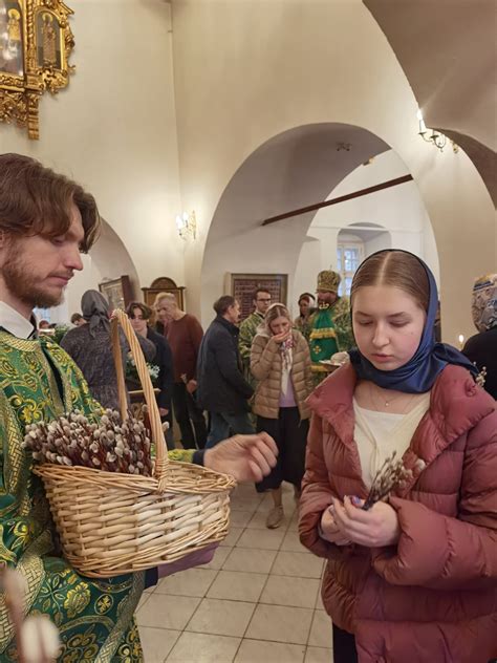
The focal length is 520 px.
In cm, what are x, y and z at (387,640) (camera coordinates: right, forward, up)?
(32, 119, -71)

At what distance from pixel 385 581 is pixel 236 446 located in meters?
0.48

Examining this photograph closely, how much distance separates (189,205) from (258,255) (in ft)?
4.38

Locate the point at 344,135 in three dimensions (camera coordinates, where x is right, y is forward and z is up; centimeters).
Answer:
(99, 535, 201)

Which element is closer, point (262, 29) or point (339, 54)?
point (339, 54)

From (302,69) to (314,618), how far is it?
473 centimetres

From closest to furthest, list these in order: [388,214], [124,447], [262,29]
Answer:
[124,447], [262,29], [388,214]

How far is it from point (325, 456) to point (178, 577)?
2.22m

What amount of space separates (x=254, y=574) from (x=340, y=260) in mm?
11035

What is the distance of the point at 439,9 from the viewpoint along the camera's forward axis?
2.13 meters

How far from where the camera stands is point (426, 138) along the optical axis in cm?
367

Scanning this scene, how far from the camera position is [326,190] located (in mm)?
6930

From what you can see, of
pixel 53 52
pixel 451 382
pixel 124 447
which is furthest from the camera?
pixel 53 52

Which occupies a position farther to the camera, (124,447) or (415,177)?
(415,177)

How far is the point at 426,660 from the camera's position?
1.19 metres

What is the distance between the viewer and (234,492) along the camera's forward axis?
470 cm

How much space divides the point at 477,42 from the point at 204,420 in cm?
433

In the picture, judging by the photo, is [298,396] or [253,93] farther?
[253,93]

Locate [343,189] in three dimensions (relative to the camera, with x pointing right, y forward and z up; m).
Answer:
(2.15, 11.82, 3.23)

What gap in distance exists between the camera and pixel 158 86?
7801mm

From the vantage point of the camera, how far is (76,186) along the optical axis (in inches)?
43.3

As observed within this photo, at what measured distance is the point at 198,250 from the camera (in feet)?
24.4

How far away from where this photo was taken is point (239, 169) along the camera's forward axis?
6348 mm
